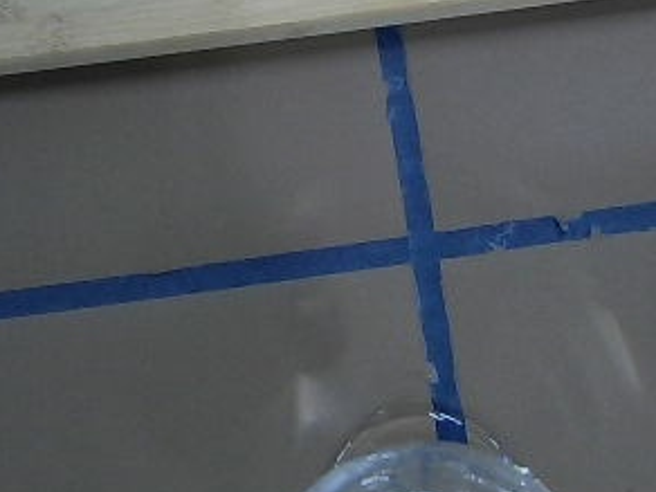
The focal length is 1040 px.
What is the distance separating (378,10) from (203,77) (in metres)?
0.071

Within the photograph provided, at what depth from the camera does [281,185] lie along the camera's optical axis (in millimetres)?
382

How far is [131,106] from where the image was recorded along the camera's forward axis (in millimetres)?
389

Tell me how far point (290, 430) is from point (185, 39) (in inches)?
5.72

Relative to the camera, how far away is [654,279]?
0.370 m

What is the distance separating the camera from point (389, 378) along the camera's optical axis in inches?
14.74

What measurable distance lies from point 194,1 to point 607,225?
0.170m

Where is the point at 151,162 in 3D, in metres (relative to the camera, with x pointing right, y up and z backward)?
(-0.065, 0.031, -0.386)

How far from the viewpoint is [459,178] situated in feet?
1.240

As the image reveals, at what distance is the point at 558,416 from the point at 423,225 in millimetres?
82

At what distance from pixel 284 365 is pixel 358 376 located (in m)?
0.027

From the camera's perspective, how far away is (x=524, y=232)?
0.375 metres

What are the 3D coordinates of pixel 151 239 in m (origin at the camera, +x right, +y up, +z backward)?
(-0.065, 0.003, -0.384)

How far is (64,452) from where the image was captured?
0.381m

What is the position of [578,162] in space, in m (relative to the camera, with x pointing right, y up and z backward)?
(0.091, 0.030, -0.375)

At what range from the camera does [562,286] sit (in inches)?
14.66

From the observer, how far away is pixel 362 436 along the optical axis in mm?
373

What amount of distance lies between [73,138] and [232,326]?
9.3 cm
